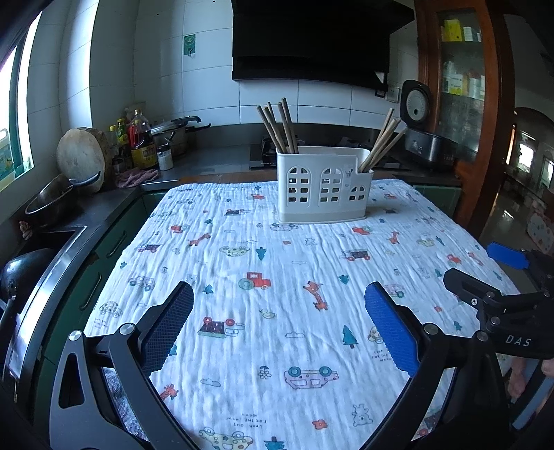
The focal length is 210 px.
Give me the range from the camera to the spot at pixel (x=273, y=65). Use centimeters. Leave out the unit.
89.6
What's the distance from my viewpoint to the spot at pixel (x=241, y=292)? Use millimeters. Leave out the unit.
281
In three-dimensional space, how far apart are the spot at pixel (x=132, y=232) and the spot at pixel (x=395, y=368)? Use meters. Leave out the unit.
0.817
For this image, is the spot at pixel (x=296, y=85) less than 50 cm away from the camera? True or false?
false
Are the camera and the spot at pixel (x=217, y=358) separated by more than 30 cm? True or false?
false
